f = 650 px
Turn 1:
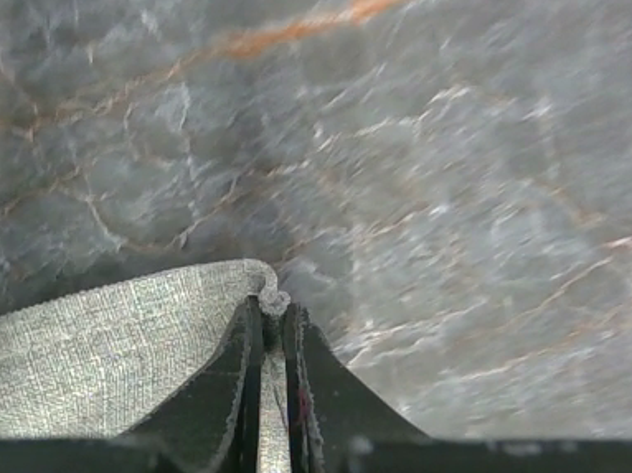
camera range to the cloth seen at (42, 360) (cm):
15
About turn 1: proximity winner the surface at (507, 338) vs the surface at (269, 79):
surface at (269, 79)
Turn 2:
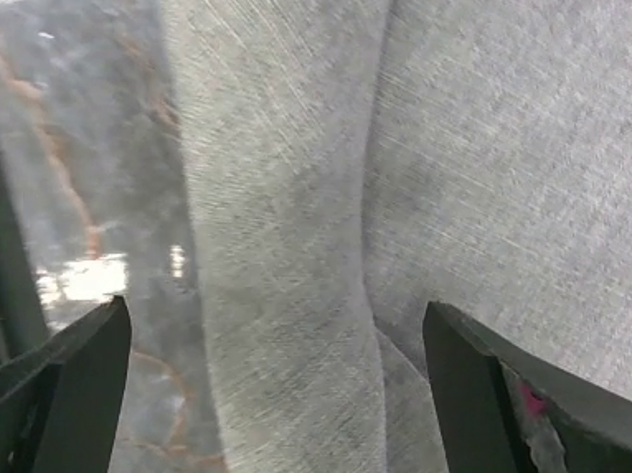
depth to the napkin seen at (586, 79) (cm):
18
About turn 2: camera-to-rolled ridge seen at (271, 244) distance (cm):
16
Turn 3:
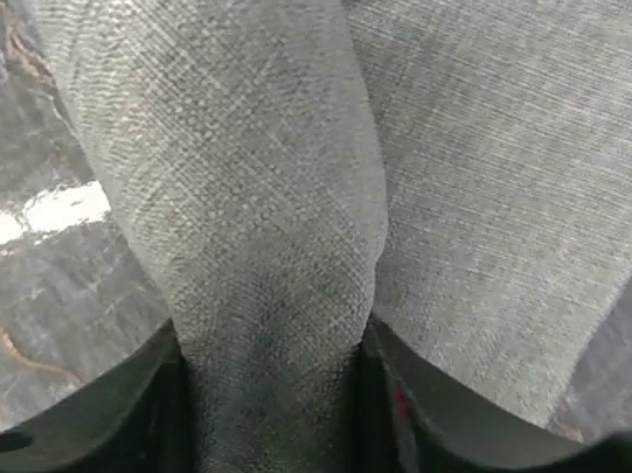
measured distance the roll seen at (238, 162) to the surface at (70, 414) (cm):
5
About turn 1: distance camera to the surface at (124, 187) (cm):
16
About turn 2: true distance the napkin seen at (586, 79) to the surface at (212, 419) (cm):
15
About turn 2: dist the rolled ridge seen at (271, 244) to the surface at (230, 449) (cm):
6
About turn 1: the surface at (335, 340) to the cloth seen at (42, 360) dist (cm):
8
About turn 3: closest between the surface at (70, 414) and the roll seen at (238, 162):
surface at (70, 414)
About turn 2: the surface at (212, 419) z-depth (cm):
20
